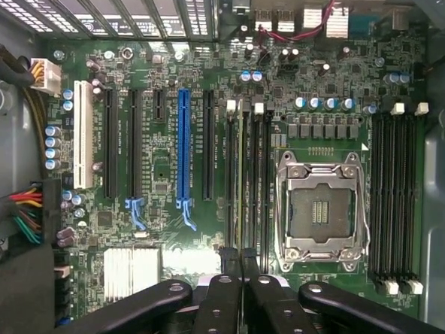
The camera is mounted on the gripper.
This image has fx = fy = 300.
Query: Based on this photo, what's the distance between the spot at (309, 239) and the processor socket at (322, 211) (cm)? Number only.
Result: 2.7
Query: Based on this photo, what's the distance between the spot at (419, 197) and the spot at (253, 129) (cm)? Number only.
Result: 15.8
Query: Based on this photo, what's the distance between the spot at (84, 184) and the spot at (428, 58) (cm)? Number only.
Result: 30.8
